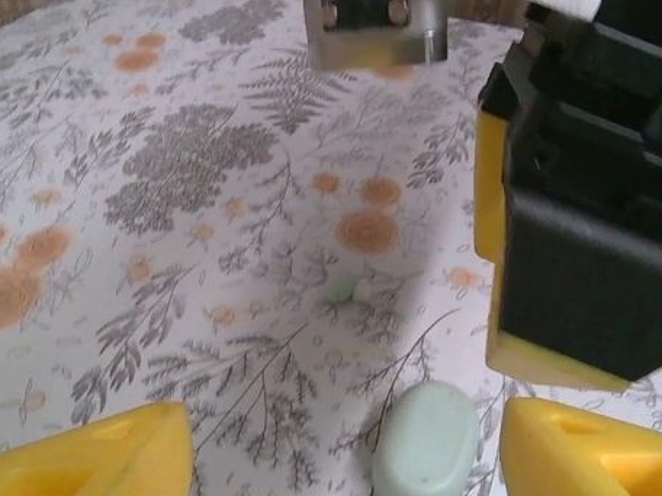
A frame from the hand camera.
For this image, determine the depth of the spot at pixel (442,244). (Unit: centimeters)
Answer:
35.7 cm
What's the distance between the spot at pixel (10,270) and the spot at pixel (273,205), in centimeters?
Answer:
16.4 cm
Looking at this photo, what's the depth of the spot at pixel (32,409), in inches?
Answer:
10.9 in
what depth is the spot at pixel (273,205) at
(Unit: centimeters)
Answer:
38.1 cm
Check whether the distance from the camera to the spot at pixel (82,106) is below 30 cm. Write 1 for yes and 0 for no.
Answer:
0
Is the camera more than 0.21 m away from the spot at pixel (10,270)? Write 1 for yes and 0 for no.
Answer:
1
